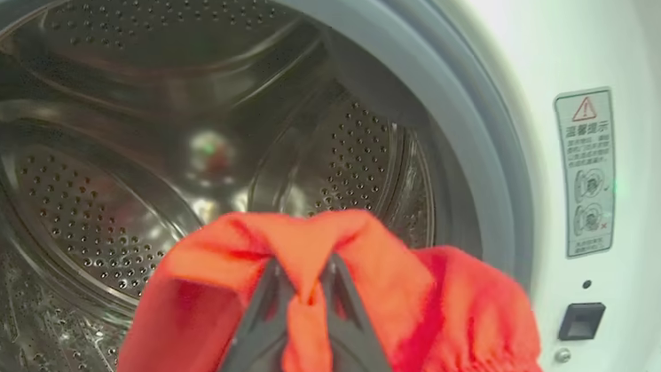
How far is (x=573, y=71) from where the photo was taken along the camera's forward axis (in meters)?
0.195

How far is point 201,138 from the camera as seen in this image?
536mm

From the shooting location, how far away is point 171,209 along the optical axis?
1.821 ft

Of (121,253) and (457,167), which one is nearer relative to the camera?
(457,167)

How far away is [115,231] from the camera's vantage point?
0.551 meters

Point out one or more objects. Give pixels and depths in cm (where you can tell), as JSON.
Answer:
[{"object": "perforated steel drum", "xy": [90, 223], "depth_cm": 54.3}, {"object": "grey rubber ring", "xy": [445, 107]}]

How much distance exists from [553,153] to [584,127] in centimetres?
1.8

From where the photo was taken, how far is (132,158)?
0.527 metres

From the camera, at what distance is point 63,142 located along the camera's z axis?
50.7 cm

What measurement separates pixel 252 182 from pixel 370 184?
155mm

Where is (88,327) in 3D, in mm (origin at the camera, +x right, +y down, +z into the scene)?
(-306, 178, 513)

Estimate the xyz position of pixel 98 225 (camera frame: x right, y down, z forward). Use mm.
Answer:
(-303, 52, 546)

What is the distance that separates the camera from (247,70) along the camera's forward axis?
508 mm

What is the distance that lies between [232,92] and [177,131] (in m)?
0.084

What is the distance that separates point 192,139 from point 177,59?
0.098 m

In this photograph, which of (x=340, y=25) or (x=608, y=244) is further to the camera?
(x=608, y=244)

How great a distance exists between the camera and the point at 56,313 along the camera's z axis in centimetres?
48.9

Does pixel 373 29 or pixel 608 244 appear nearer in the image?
pixel 373 29
